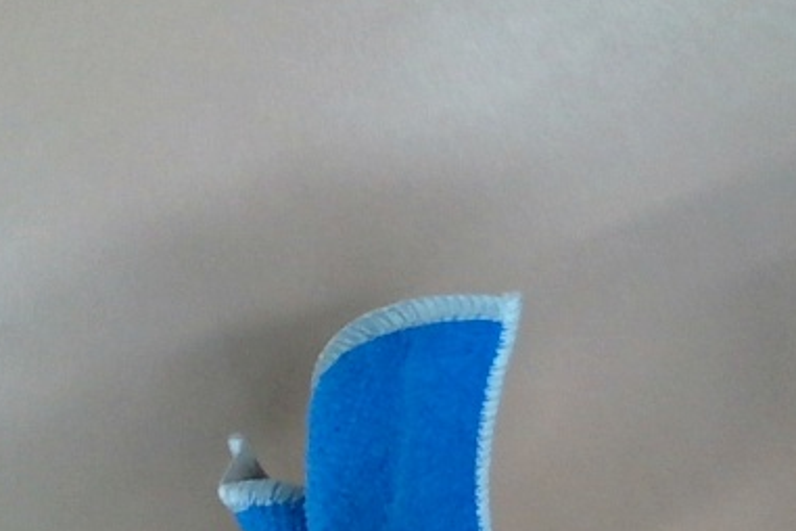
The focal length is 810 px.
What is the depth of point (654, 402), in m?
0.39
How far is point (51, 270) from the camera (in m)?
0.38
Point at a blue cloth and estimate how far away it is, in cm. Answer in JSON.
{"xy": [389, 521], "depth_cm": 16.4}
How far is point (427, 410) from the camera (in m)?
0.17
